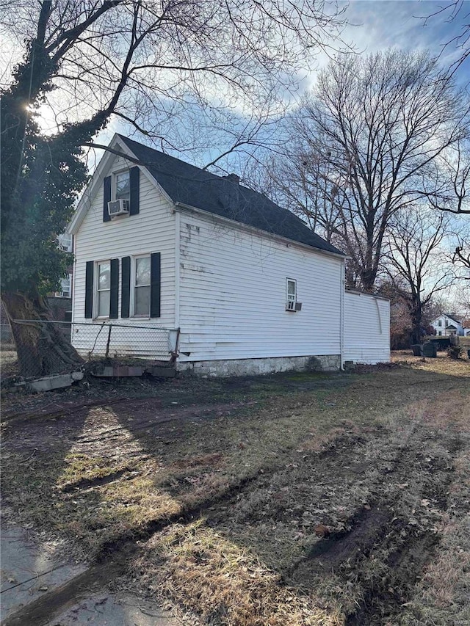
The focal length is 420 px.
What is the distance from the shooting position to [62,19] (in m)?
8.12

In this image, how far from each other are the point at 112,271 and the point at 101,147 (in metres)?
3.75

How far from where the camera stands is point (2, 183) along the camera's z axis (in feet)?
25.9

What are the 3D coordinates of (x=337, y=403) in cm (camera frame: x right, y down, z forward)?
(207, 183, 852)

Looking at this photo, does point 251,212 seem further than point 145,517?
Yes

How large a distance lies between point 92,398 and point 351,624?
20.8 ft

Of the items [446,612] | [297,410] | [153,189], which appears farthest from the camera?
[153,189]

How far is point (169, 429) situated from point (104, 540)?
3006mm

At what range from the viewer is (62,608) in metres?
2.15

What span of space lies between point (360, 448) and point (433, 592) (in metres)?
2.90

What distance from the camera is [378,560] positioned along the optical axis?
2.55 m

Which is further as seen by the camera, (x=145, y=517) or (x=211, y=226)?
(x=211, y=226)

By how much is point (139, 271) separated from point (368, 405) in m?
6.78

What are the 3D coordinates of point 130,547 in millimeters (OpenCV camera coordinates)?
(-670, 1500, 2695)

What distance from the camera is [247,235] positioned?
12625 millimetres

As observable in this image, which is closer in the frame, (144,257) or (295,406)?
(295,406)

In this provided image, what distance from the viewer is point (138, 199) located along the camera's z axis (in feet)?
37.2

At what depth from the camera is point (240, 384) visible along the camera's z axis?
418 inches

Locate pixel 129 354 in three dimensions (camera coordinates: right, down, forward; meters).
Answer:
(-2.76, 1.08, 11.02)

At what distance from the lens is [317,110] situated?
2542 cm

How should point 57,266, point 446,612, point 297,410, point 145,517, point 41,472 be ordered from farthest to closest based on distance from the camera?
1. point 57,266
2. point 297,410
3. point 41,472
4. point 145,517
5. point 446,612

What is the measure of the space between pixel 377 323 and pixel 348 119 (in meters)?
14.3

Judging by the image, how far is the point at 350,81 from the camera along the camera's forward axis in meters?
24.5
